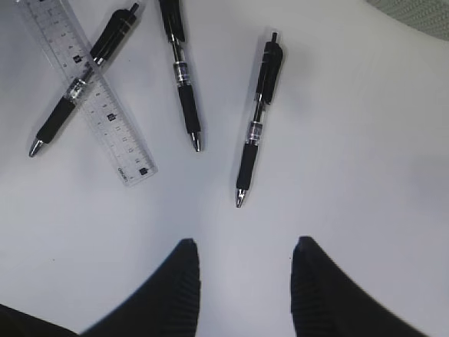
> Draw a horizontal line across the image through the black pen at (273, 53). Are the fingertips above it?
no
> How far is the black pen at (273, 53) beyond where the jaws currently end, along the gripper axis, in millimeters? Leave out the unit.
217
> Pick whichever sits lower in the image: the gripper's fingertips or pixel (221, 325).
pixel (221, 325)
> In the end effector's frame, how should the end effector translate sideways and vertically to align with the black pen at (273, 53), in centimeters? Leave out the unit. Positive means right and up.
2.9, 3.3
